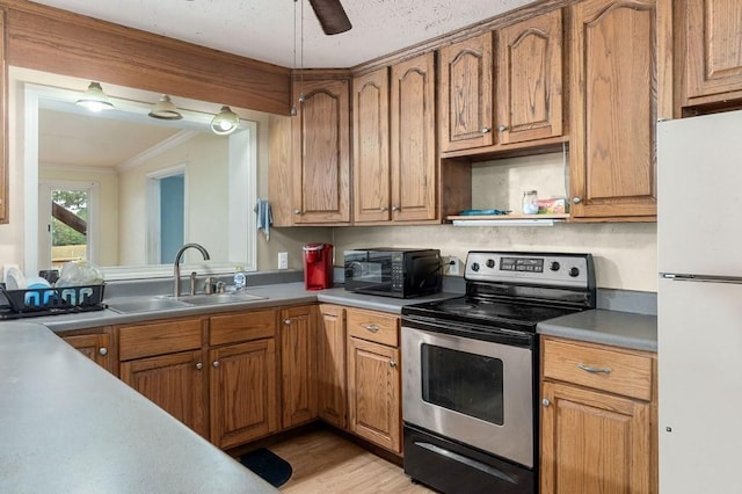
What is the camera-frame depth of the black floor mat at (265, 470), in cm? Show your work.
Edges: (247, 452), (289, 480)
Actual size across the line of sight ~ 26.6 cm
Size in pixels = sqrt((289 - 247)**2 + (480 - 452)**2) = 50 px
Focal length ~ 490 px
Depth = focal length * actual size / size in pixels = 490 * 26.6 / 50 = 260.7 cm
